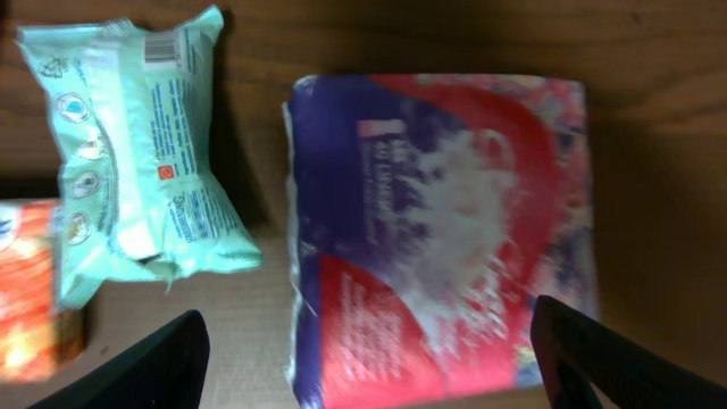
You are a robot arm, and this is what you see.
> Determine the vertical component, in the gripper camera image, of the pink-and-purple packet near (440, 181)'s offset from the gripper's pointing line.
2 cm up
